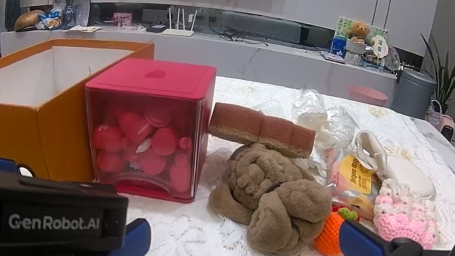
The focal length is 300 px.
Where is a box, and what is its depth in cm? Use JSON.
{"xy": [148, 109], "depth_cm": 26.9}
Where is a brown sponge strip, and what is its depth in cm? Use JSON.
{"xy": [243, 125], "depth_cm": 32.8}
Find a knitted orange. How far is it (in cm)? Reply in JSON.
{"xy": [327, 243], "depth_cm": 26.5}
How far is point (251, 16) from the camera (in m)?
1.887
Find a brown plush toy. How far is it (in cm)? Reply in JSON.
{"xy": [265, 193], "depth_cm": 28.0}
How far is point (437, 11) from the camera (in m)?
1.713
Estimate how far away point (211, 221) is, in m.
0.294
